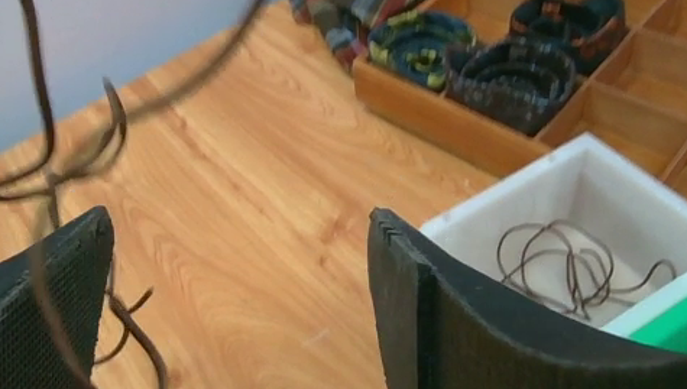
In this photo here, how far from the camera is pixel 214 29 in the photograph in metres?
0.770

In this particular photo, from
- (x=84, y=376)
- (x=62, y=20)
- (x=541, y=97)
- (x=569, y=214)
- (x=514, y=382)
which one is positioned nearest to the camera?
(x=514, y=382)

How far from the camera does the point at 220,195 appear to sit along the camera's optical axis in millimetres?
553

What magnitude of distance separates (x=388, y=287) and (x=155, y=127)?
53.7 centimetres

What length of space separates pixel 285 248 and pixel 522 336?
435 mm

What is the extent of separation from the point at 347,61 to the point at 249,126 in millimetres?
120

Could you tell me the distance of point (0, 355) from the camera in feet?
0.273

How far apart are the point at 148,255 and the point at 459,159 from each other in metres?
0.279

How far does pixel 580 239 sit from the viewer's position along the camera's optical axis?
1.583ft

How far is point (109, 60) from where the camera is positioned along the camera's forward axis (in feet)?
2.272

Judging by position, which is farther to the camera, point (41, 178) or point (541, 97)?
point (41, 178)

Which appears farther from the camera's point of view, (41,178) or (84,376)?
(41,178)

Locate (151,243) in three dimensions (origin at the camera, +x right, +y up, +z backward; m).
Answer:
(-0.166, -0.042, -0.523)

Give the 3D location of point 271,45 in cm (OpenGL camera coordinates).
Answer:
(-8.3, 17.0, -69.5)

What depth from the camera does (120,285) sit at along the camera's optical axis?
49.8 centimetres

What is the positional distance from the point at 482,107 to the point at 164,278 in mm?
288

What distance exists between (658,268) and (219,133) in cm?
38.4

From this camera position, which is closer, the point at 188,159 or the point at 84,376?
the point at 84,376

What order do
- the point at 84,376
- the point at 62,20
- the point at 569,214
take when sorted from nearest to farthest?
the point at 84,376 < the point at 569,214 < the point at 62,20

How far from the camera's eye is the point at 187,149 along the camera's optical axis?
0.595 m

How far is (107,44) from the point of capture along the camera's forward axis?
680mm

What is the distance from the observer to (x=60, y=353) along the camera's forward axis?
108 mm

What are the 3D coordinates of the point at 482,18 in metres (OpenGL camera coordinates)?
(0.139, 0.180, -0.639)
